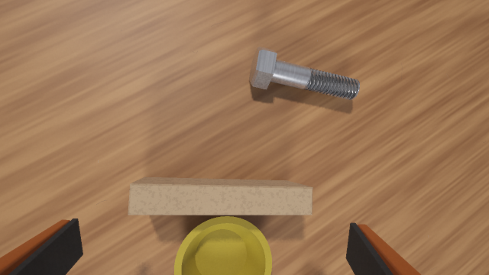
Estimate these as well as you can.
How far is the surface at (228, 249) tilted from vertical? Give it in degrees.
around 90°
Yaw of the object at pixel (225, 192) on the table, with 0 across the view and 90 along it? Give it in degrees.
around 2°
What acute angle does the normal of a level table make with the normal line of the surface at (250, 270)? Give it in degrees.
around 62°
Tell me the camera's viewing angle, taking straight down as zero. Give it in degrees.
around 12°
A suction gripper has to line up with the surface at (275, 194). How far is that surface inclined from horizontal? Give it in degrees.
around 0°
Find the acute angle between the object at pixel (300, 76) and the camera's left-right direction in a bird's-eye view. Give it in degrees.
around 10°
